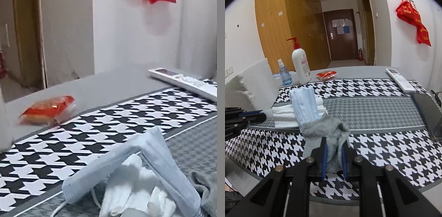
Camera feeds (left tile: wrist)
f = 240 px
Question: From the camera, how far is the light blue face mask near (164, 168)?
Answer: Roughly 176 millimetres

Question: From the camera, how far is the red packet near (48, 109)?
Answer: Roughly 354 millimetres

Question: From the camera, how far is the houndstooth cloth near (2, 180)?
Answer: Roughly 247 millimetres

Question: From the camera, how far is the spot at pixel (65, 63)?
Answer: Roughly 1748 millimetres

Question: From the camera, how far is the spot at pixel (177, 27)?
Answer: Roughly 1728 millimetres

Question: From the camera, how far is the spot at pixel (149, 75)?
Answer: Roughly 556 millimetres

